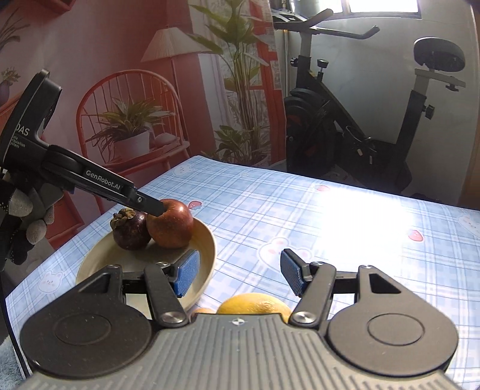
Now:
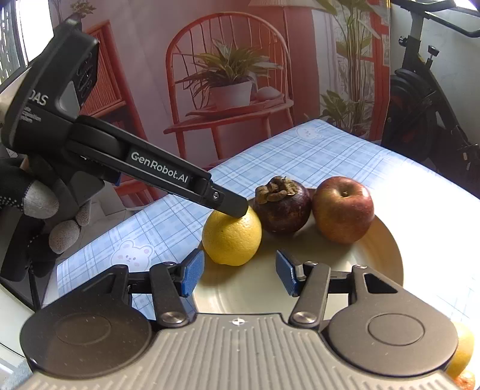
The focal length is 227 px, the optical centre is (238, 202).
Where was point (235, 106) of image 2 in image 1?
[137, 155]
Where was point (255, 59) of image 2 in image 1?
[150, 110]
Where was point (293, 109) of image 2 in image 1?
[190, 149]
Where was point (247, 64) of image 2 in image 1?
[143, 115]
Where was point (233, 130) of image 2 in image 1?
[139, 177]
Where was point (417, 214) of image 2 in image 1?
[257, 215]
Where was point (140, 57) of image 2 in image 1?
[56, 121]
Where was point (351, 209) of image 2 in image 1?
[164, 220]
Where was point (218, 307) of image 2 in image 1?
hidden
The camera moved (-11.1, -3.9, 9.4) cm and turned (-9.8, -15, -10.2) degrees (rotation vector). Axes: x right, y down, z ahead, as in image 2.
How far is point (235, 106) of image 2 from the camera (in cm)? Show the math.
Same point in image 1: (137, 155)
Lens distortion: too large to triangulate
Estimated depth ≈ 70.3 cm
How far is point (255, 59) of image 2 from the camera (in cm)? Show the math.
Same point in image 1: (150, 110)
Lens distortion: too large to triangulate
Estimated depth ≈ 61.9 cm
